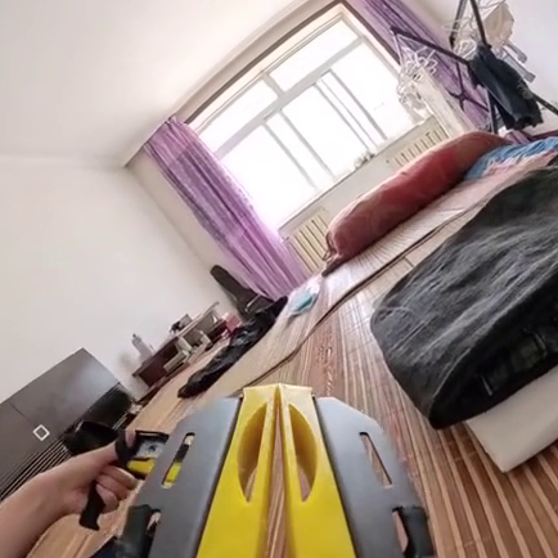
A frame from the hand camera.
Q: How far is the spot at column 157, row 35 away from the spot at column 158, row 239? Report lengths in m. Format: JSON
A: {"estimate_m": 2.495}
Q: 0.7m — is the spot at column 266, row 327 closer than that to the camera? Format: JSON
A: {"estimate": false}
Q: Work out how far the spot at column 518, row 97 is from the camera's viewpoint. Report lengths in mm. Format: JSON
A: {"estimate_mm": 2275}
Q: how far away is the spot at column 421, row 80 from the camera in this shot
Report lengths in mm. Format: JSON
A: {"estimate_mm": 3233}
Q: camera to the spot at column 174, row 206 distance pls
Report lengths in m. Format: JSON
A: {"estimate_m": 5.176}
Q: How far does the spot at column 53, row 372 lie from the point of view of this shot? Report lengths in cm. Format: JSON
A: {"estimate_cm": 225.6}
